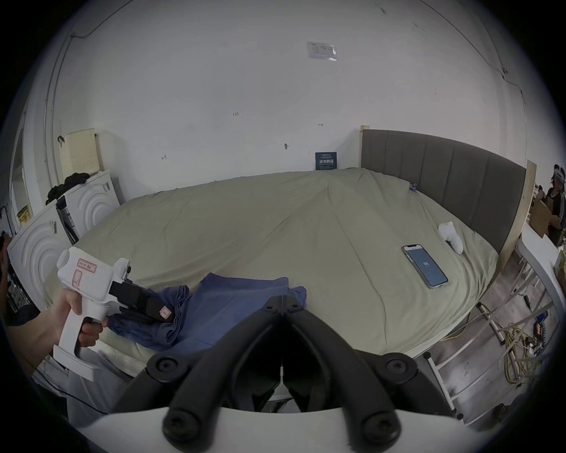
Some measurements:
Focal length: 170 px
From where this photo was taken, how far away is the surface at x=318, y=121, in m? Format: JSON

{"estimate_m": 1.077}

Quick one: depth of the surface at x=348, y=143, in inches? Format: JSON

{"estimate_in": 46.2}

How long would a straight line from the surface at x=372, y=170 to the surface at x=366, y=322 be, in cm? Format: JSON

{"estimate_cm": 107.2}

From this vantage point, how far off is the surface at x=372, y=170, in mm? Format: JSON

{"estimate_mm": 1015}

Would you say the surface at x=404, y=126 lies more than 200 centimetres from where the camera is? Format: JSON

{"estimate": false}

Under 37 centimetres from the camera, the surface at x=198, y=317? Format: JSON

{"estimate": true}

